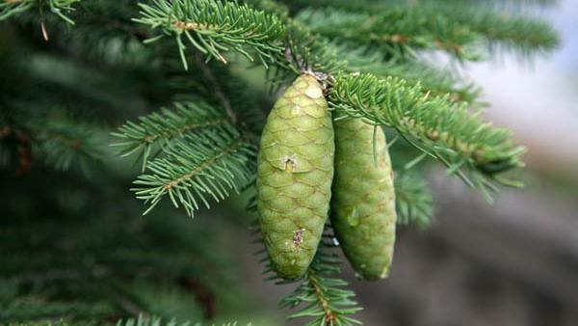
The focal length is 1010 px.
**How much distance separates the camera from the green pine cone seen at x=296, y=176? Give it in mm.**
Around 371 mm.

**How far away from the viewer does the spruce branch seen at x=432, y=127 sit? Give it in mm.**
357 mm from the camera.

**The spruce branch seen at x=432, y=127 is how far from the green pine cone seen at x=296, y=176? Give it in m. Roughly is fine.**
They're about 0.05 m apart.

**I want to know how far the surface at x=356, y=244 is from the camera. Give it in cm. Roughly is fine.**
It's roughly 40 cm from the lens.

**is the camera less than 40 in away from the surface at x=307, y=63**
Yes

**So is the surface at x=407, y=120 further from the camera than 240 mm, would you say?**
Yes

